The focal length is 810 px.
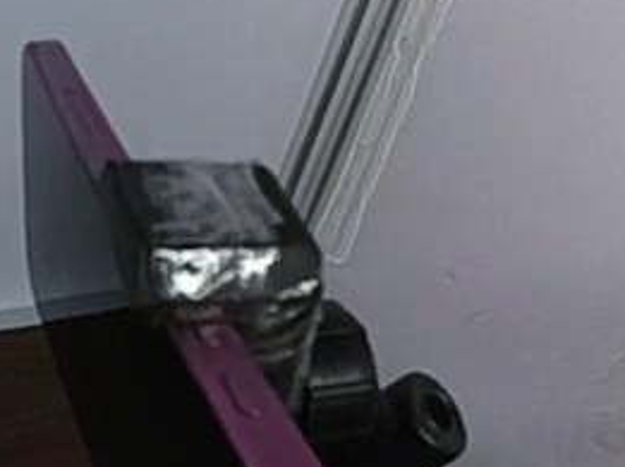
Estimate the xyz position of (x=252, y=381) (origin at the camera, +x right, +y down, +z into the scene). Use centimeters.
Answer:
(-0.6, 1.6, 8.6)

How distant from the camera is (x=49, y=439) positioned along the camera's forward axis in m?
0.39

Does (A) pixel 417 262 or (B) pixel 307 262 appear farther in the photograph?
(A) pixel 417 262

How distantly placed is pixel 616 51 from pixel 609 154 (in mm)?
61

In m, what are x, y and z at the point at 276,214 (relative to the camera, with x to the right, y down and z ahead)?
(-0.005, -0.002, 0.103)

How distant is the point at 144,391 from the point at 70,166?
0.121ft

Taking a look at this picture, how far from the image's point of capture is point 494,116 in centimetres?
50.9

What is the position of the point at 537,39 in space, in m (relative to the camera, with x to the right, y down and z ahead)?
(0.143, -0.119, 0.483)

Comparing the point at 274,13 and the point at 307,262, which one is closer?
the point at 307,262

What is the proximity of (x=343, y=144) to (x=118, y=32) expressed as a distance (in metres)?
0.20

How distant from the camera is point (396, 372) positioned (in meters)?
0.58

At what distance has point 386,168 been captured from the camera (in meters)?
0.57

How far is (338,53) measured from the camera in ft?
1.83

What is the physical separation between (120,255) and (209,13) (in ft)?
1.30

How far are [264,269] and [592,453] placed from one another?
17.50 inches

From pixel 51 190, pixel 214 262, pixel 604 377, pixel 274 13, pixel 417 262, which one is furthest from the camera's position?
pixel 417 262

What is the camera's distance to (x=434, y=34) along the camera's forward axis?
53.4 centimetres

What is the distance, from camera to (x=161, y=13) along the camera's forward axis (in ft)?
1.46

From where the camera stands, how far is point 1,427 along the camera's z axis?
38.2cm

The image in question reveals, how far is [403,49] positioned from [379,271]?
0.526 feet

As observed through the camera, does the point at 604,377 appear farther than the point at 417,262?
No

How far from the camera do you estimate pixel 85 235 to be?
0.11 meters

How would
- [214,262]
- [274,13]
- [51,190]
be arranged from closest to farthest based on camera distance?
[214,262] → [51,190] → [274,13]
